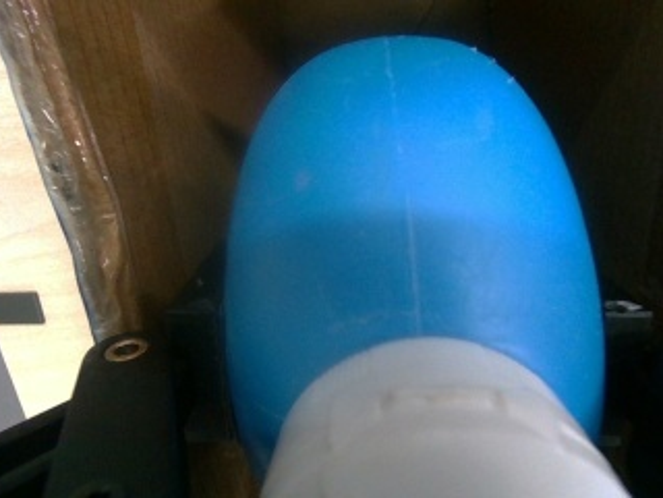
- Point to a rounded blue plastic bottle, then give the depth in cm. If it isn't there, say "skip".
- (411, 208), 6.7 cm
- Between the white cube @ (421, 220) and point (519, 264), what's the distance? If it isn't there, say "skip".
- skip
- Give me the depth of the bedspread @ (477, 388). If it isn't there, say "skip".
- skip
